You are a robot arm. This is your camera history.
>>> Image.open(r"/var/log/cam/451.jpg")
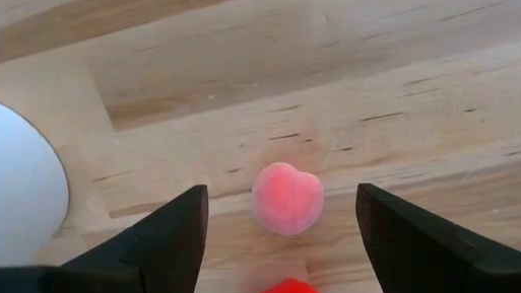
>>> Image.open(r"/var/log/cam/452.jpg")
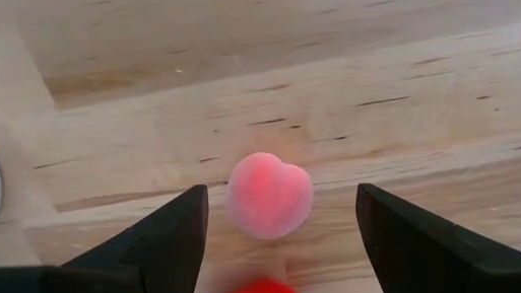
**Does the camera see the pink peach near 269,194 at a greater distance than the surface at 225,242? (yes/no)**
No

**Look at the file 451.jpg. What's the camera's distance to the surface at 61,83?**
Approx. 152 millimetres

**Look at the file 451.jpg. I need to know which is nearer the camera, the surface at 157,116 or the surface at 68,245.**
The surface at 157,116

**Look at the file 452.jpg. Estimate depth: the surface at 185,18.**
Approx. 114 millimetres

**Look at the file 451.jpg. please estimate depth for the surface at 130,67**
Approx. 148 millimetres

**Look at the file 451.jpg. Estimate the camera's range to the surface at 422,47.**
Approx. 143 millimetres

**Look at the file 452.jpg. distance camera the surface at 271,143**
Approx. 138 millimetres

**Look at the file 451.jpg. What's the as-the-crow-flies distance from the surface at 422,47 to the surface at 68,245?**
Approx. 216 millimetres

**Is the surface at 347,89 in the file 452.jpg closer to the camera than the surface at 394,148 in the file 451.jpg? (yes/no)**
Yes

